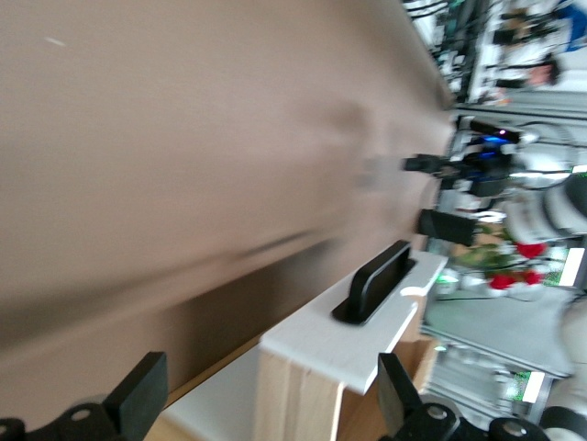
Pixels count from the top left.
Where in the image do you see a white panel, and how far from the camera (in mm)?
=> (358, 344), 279 millimetres
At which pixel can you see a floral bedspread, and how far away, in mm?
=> Not found
